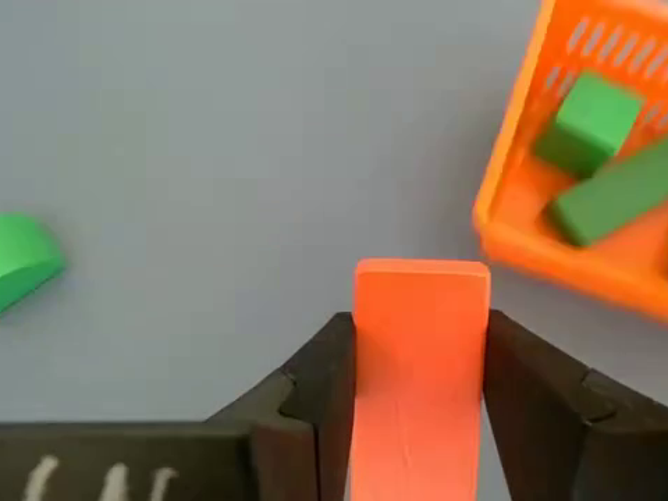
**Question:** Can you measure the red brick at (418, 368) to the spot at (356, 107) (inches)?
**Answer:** The distance is about 6.3 inches.

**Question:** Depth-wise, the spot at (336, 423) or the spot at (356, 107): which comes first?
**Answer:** The spot at (336, 423), I think.

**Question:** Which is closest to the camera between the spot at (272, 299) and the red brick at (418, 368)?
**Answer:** I'd say the red brick at (418, 368).

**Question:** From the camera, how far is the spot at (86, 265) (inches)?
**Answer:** 7.9 inches from the camera.

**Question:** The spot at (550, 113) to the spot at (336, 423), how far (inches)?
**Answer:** They're about 7.2 inches apart.

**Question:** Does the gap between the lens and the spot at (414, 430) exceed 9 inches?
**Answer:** no

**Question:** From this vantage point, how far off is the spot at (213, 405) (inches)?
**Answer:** Roughly 7.1 inches from the viewpoint.

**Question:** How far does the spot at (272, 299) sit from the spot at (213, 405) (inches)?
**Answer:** That's roughly 1.9 inches.

